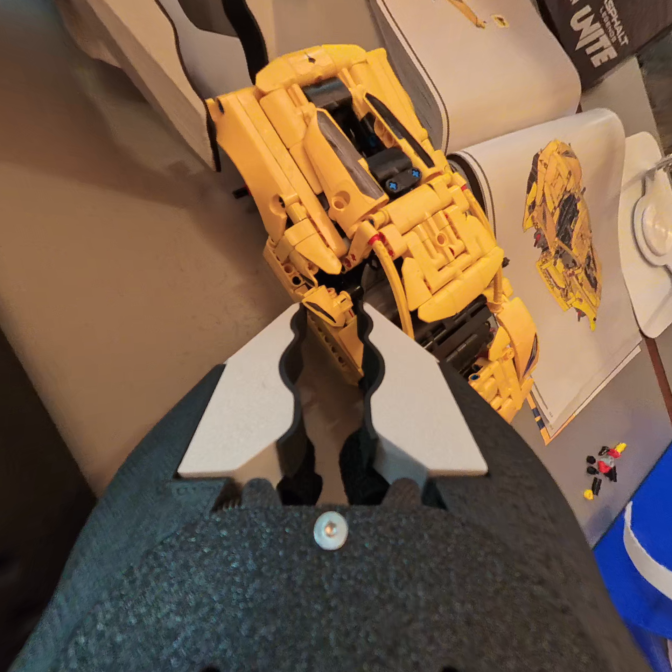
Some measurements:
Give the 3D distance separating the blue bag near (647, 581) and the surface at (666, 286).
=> About 32 cm apart.
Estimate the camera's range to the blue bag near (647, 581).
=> It's roughly 23 cm from the lens.
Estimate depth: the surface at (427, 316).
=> 13 cm from the camera.
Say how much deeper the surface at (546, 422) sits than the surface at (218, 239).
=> I'd say 9 cm.
